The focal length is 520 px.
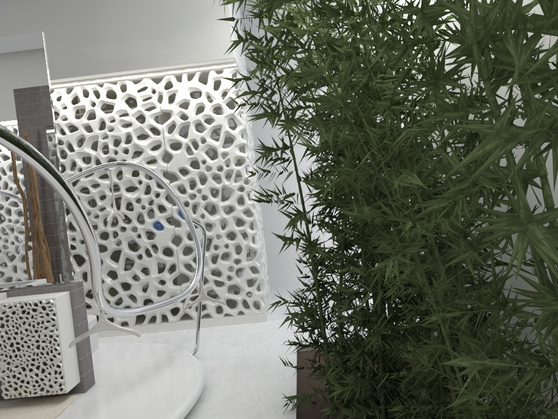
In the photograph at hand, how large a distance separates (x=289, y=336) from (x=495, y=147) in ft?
16.1

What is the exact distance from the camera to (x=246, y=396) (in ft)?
13.3

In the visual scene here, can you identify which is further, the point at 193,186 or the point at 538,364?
the point at 193,186

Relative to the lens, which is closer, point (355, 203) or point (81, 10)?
point (355, 203)

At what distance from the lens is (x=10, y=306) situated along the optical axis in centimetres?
380

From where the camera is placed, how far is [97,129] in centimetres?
641

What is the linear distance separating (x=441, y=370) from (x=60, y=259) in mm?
3322

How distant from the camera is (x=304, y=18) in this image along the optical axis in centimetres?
282

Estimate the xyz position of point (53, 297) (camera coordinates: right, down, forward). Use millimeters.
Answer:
(-1652, 642, 3815)

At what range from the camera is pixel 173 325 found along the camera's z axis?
21.1ft

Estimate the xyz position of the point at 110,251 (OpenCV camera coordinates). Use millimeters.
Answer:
(-2078, 517, 6447)

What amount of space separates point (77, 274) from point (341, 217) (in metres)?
4.43

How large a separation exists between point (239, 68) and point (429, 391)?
4.89 metres

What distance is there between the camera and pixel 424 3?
1.70 m

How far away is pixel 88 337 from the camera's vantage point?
4.23 metres

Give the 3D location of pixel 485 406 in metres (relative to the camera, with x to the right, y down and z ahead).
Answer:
(0.62, 0.59, 1.57)

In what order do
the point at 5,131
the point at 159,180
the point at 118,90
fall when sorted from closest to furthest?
the point at 5,131 → the point at 159,180 → the point at 118,90

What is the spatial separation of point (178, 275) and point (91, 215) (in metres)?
1.29

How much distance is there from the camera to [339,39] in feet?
8.20

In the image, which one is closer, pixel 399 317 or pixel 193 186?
pixel 399 317

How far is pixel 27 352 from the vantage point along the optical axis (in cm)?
380

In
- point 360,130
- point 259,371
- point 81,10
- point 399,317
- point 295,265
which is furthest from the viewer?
point 295,265

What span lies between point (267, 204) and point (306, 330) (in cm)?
493
